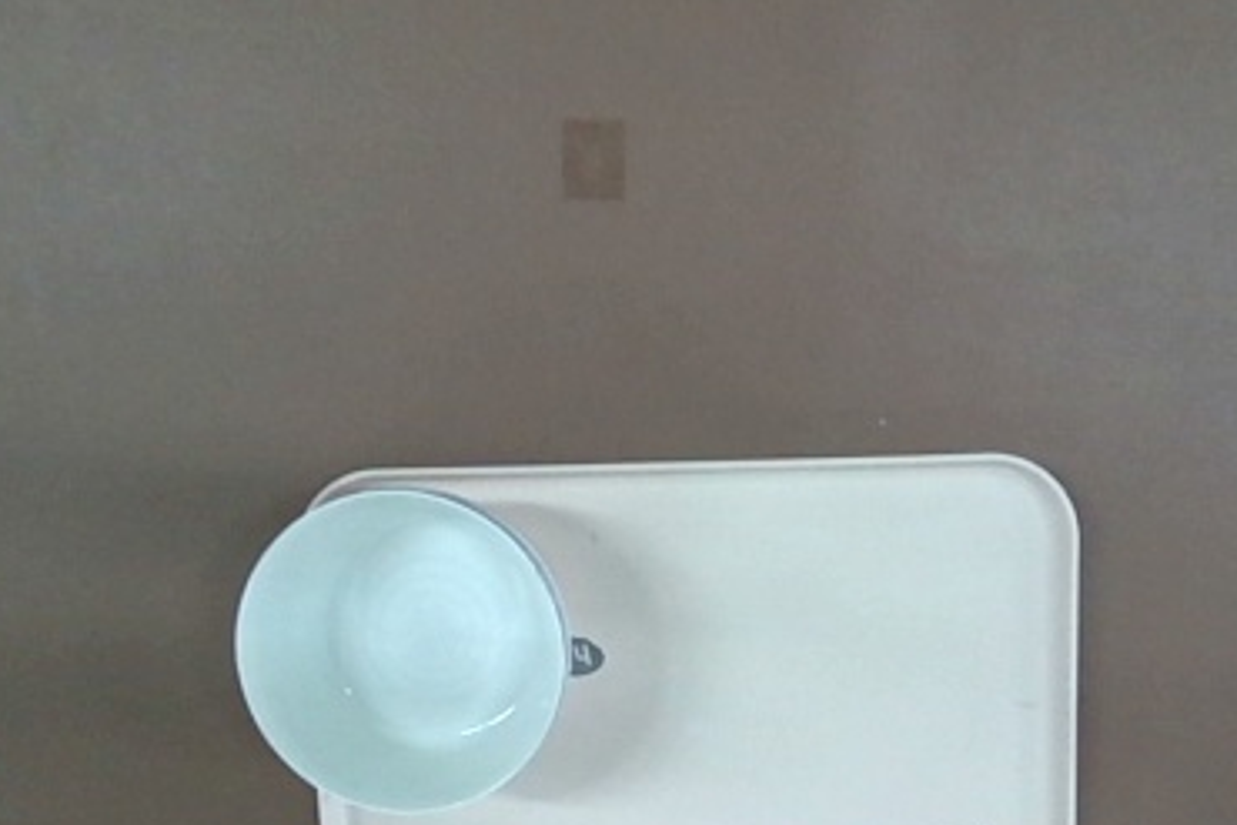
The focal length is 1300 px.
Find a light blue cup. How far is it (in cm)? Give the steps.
Position in the image: (402, 636)
Endpoints: (251, 575), (550, 724)
Size in the image = sqrt((550 - 251)^2 + (724 - 575)^2) = 334 px
Real size ≈ 11.9 cm
Depth = focal length * real size / size in the image = 1300 * 11.9 / 334 = 46.3 cm
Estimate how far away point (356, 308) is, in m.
0.502
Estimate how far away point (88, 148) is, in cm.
49.4
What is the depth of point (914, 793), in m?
0.527
